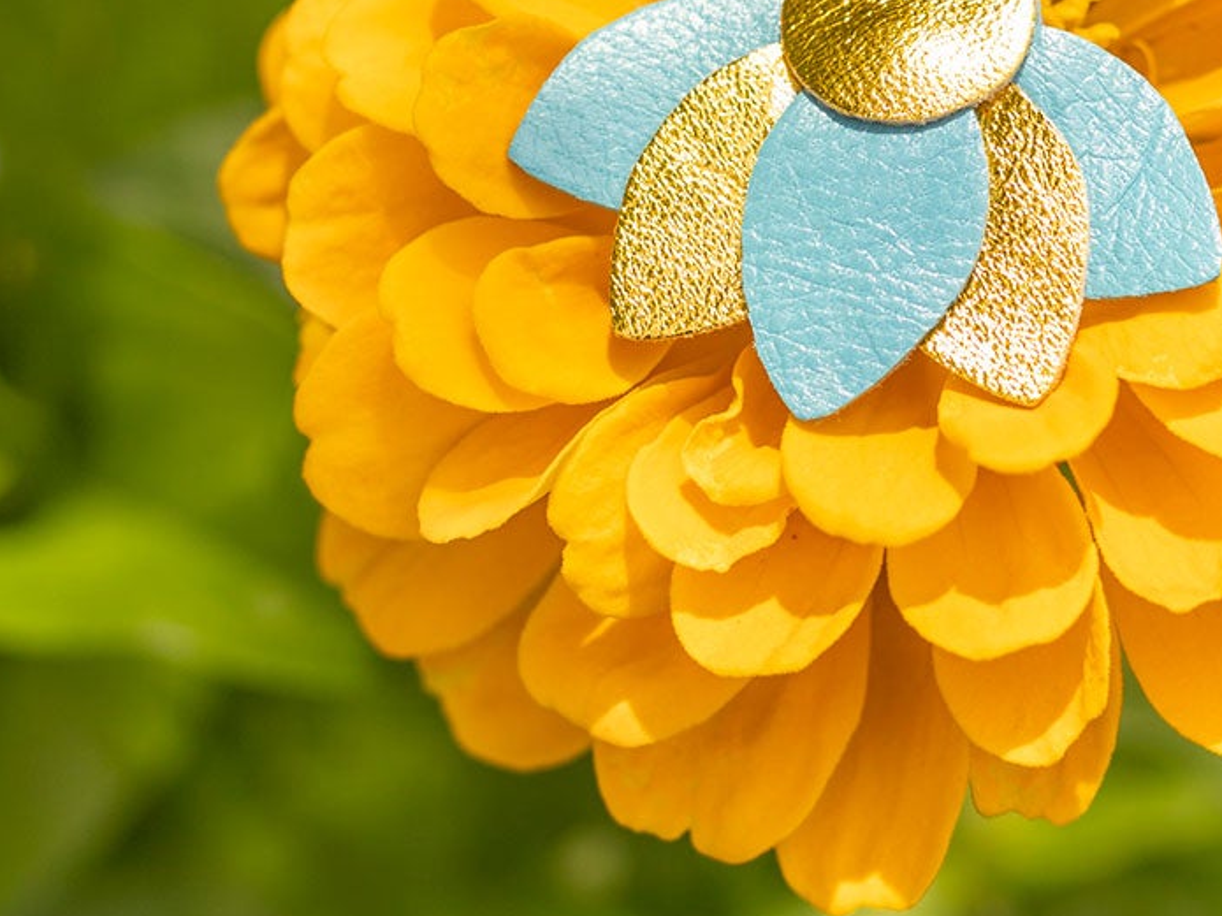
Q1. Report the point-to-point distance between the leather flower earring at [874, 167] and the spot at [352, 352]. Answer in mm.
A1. 34 millimeters.

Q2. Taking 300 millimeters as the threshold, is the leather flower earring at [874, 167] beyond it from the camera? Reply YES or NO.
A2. NO.

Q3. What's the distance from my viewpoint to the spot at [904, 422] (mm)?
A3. 214 millimeters.

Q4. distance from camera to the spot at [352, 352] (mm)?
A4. 218 millimeters.

